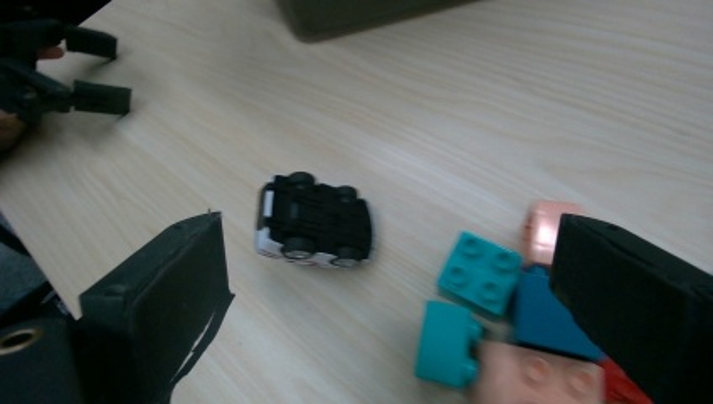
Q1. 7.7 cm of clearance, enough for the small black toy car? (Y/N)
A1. Y

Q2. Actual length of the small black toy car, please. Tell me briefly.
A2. Around 6.1 cm long.

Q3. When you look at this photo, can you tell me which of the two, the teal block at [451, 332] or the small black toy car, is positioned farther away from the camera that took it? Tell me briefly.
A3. Probably the small black toy car.

